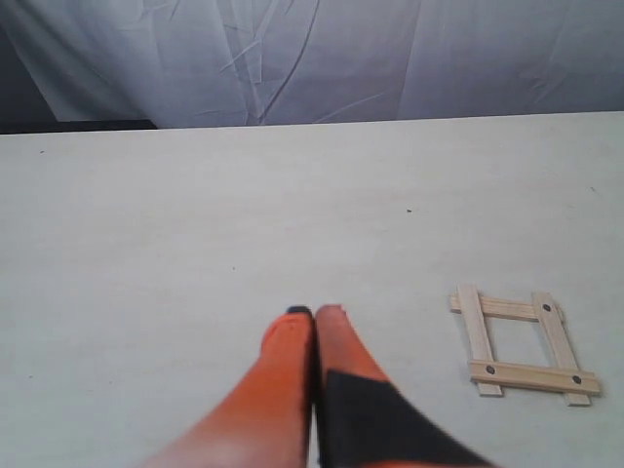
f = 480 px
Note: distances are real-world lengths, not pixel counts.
- How far is it from point (600, 244) over to point (449, 196)?
- 17.7 cm.
- Are the camera and point (193, 134) more than 200 cm apart?
- No.
- How far into the scene is point (449, 196), counting from the camera?
- 61.3 cm.
